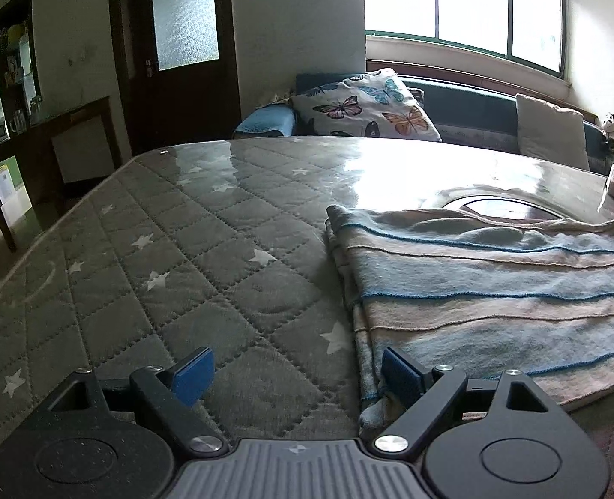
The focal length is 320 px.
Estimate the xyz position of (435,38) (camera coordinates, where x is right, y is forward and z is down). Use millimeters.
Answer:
(1076, 2076, -1786)

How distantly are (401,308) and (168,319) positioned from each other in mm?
154

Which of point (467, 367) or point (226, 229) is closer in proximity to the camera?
point (467, 367)

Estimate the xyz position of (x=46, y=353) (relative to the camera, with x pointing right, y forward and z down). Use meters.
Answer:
(-0.193, 0.167, 0.072)

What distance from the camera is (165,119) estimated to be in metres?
2.037

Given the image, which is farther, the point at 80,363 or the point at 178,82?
the point at 178,82

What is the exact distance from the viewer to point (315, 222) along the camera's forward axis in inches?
11.73

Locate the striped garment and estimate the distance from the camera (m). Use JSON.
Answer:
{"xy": [489, 283], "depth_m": 0.212}

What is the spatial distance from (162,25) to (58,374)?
8.430 feet

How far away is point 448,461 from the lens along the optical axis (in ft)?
0.151

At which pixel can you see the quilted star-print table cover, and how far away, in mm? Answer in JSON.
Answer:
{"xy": [167, 253], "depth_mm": 264}

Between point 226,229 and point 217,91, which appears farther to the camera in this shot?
point 217,91

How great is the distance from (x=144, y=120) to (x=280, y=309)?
2.401 m

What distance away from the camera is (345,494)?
0.041 metres

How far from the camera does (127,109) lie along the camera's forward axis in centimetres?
186.4

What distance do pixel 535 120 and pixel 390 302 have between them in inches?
82.23

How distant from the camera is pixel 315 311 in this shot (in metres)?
0.204

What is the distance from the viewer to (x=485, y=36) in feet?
6.473

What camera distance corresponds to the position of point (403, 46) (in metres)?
2.040
